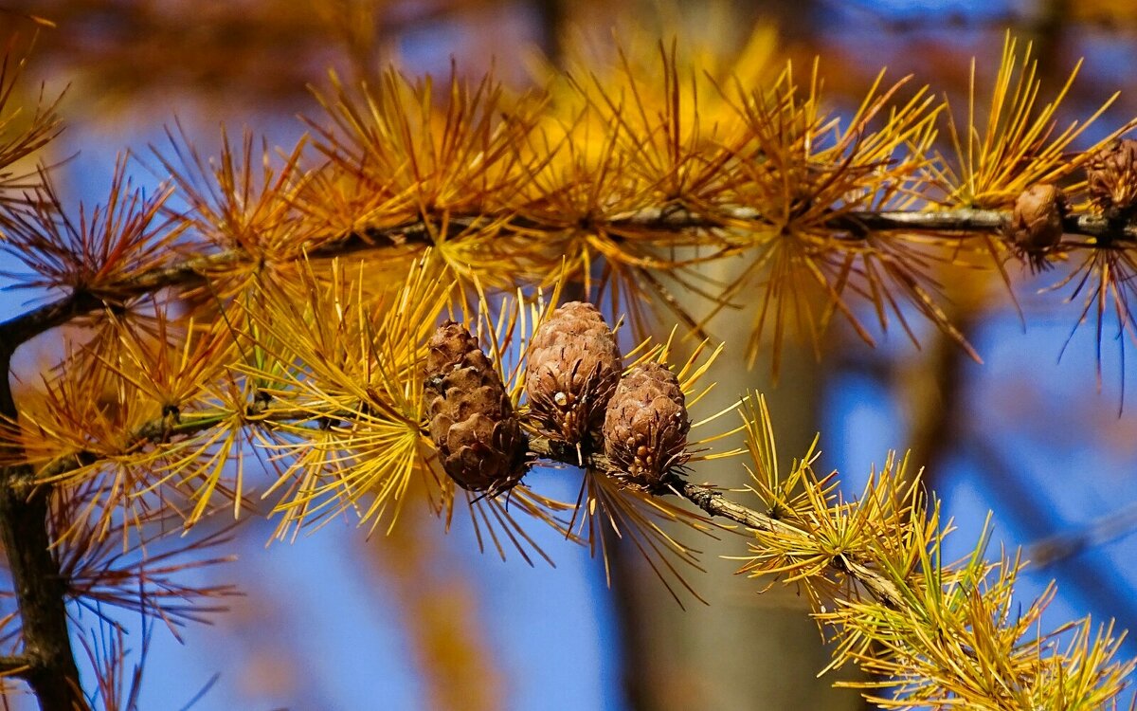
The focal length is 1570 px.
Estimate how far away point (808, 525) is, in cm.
29.2
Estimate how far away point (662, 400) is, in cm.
27.6
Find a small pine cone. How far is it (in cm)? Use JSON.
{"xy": [471, 414], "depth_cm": 28.3}
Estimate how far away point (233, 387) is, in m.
0.333
